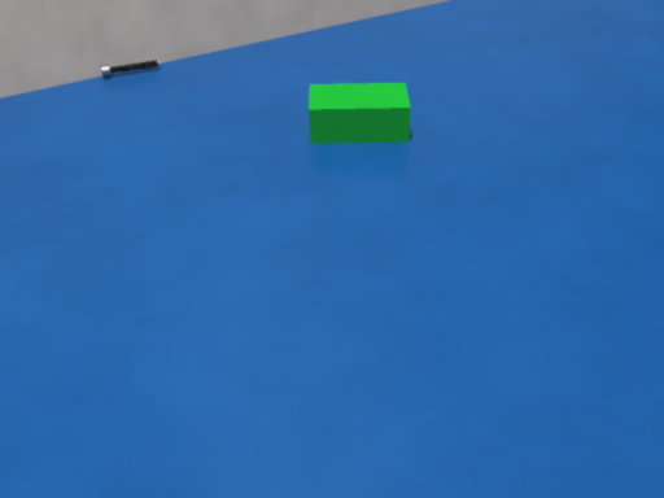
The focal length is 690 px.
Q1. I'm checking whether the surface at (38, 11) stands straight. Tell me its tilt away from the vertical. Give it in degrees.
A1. Approximately 0°.

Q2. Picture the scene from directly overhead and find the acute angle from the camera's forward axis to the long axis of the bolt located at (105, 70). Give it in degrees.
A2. Approximately 70°.

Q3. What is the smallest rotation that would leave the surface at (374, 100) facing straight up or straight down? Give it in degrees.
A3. Approximately 0°.

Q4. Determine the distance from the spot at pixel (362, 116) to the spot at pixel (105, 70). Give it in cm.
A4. Approximately 21cm.

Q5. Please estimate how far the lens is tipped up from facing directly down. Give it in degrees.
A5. Approximately 52°.

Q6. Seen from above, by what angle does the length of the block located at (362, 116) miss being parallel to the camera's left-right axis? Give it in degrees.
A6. Approximately 0°.

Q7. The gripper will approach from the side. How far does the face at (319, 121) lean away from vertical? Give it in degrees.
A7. Approximately 0°.

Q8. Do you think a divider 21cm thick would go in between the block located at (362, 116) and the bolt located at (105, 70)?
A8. No.

